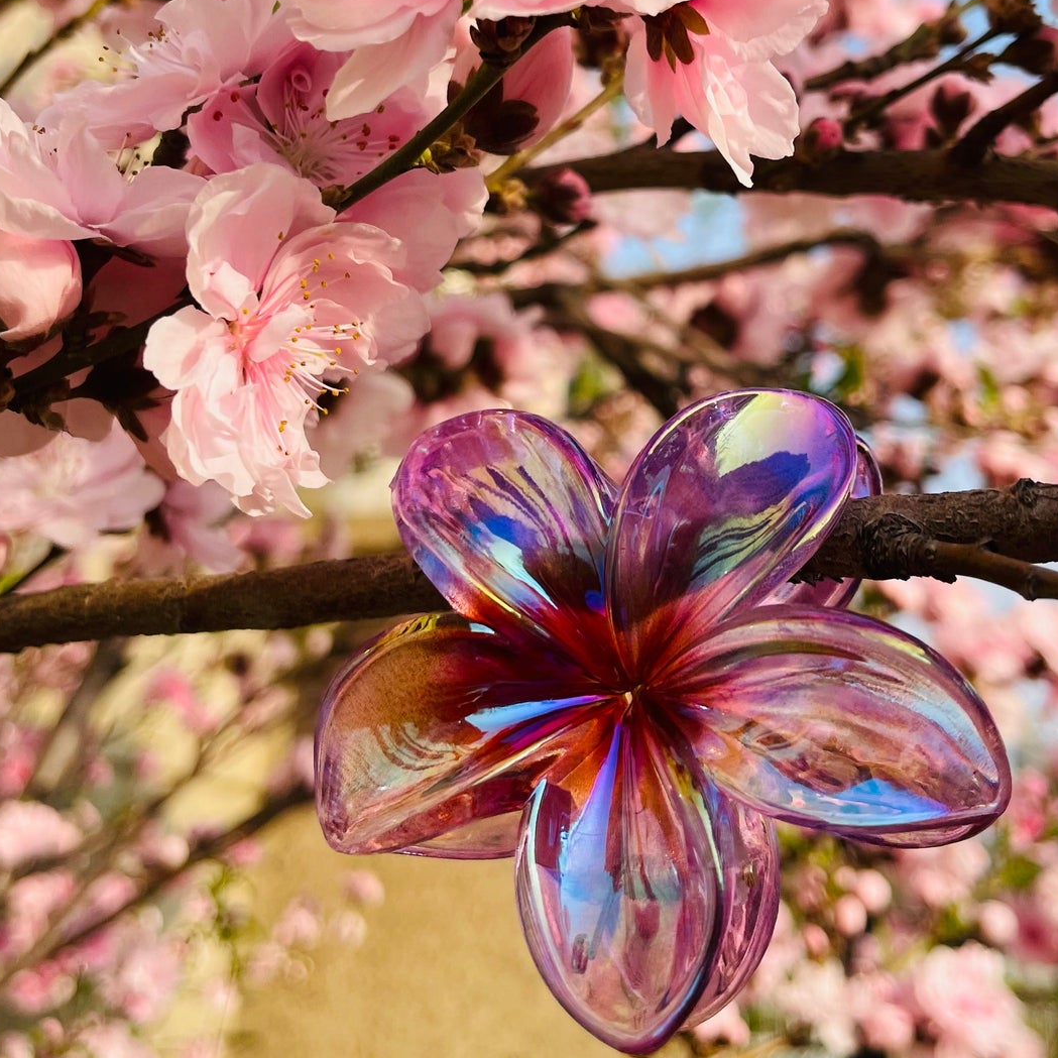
Is the purple flower claw clip small enough across to fit a 46 millimeters opening?
No.
How far does the camera sit from the purple flower claw clip in mm?
200 millimeters.
